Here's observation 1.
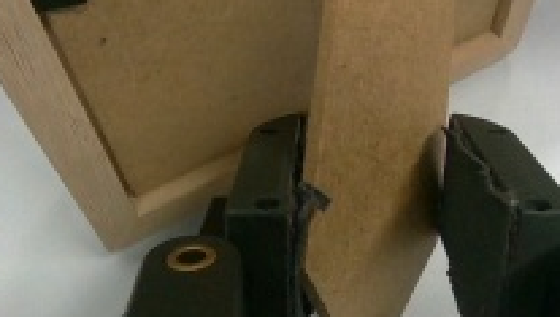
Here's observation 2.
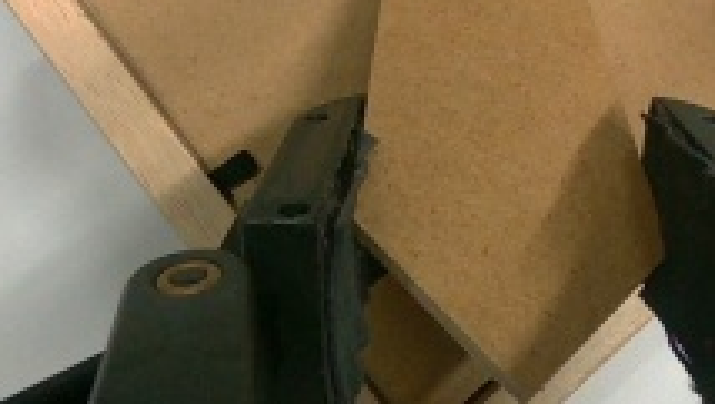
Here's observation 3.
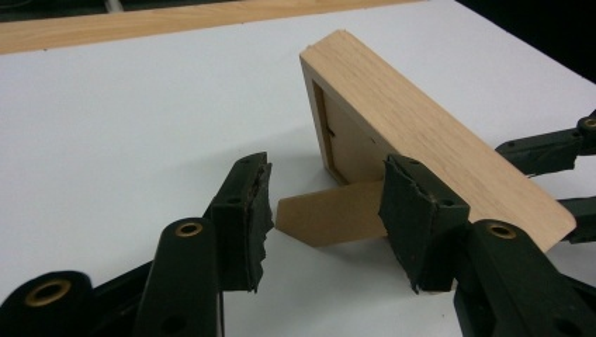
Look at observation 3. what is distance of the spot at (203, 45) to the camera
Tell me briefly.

Roughly 32.7 cm.

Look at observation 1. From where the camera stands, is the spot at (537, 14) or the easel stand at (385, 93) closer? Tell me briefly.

The easel stand at (385, 93), it seems.

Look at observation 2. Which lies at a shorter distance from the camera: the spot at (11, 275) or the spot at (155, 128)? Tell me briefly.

The spot at (155, 128) is the nearer one.

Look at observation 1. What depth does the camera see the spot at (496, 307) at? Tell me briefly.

About 7.2 cm.

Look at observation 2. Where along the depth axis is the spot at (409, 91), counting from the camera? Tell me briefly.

9.1 cm from the camera.

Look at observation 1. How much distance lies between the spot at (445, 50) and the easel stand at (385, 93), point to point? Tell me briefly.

Close to 2.1 cm.

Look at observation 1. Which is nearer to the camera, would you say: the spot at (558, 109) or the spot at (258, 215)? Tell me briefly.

The closer one is the spot at (258, 215).

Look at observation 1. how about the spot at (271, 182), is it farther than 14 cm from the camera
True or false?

false

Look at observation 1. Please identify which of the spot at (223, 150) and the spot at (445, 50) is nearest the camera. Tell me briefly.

The spot at (445, 50).

